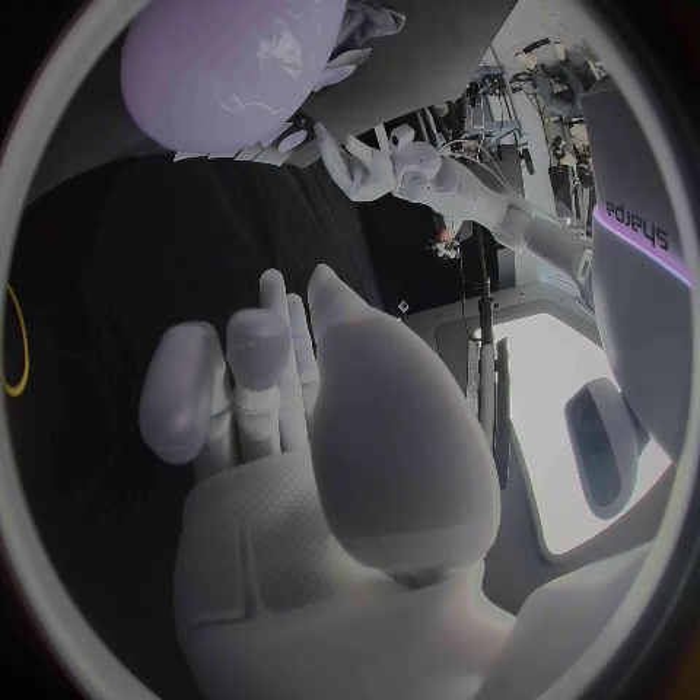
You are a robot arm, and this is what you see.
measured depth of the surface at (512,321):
1.85 m
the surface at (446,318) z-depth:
2.55 m
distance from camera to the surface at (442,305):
2.82 m
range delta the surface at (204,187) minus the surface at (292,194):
-0.61 m
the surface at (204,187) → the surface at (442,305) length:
3.06 m
